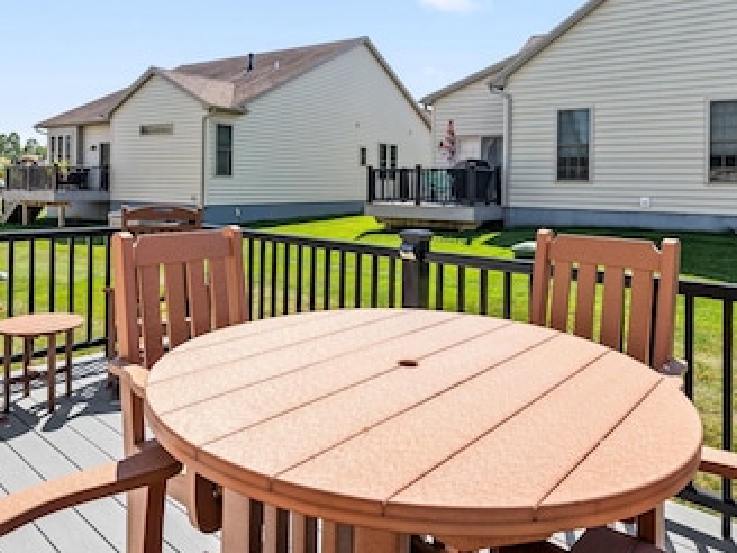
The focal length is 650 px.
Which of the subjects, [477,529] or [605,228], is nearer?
[477,529]

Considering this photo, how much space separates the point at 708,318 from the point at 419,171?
744 cm

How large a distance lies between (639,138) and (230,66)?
14135 millimetres

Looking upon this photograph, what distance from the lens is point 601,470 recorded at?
1239 mm

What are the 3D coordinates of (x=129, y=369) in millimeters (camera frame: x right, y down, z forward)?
(-759, 284, 2033)

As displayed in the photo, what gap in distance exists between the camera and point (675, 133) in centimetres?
1087

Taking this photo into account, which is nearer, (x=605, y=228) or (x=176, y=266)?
(x=176, y=266)

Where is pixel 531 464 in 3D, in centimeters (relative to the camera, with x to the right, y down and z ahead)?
(29, 34, 126)

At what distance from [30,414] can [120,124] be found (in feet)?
52.7

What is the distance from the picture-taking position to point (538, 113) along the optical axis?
12189mm

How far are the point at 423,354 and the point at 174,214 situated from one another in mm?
3070

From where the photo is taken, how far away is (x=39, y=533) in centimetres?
249

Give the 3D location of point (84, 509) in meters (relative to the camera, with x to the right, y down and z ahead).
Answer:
(-1.17, 0.94, 2.70)

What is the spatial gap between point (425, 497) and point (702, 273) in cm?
740

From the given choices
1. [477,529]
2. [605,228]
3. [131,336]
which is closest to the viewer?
[477,529]

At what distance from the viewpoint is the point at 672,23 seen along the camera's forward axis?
10.8m

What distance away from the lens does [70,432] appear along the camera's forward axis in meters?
3.47

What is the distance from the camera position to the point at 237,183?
16.9 meters

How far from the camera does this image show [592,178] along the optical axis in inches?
461

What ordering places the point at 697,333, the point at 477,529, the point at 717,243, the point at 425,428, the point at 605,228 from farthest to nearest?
the point at 605,228 > the point at 717,243 > the point at 697,333 > the point at 425,428 > the point at 477,529

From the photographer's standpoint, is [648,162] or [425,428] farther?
[648,162]

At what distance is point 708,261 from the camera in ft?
26.8

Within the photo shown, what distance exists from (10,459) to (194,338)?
162 centimetres
